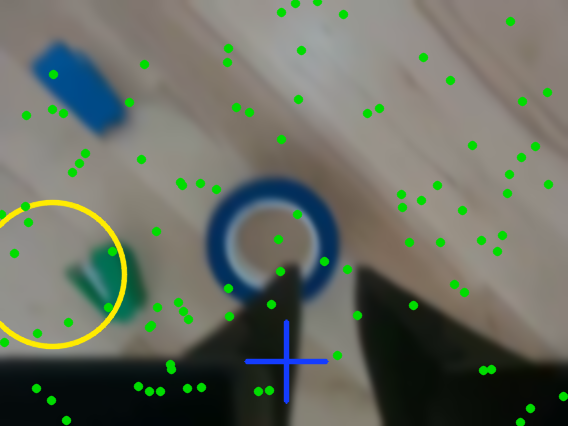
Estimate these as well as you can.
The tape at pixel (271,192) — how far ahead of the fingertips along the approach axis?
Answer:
7.5 centimeters.
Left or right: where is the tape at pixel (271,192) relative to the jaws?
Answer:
Left.
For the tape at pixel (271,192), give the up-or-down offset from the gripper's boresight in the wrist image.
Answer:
0.2 centimeters up.
